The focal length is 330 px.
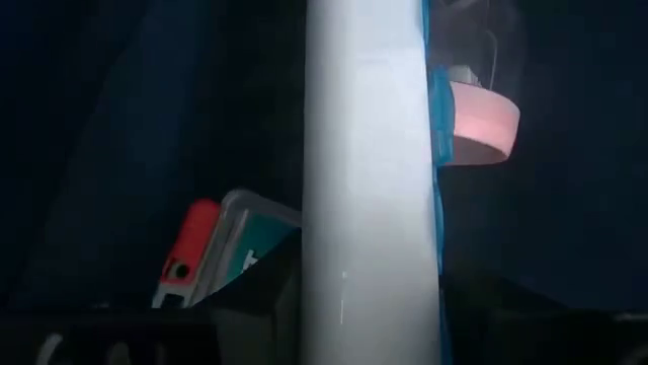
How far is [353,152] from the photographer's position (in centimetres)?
8.1

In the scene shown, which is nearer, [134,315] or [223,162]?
[134,315]

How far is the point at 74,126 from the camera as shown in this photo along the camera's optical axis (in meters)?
0.160

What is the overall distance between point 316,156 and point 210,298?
40mm

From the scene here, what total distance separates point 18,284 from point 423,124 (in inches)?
7.86

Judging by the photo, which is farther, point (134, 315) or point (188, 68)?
point (188, 68)

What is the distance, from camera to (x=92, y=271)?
17.0 centimetres

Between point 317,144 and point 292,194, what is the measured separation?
12.9 cm

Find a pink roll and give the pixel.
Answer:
(484, 121)

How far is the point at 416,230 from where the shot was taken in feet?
0.252

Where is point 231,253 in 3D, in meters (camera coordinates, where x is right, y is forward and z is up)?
(-0.053, 0.185, -0.040)

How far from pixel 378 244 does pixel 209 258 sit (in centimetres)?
13.4

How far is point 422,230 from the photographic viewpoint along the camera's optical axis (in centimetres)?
7.7

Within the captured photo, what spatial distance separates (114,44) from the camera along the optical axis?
0.163 meters

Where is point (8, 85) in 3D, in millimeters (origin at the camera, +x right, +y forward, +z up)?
(-142, 146, 44)

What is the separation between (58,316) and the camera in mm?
35

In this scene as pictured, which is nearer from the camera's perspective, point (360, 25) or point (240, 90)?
point (360, 25)

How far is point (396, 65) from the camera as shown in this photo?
8.8 cm
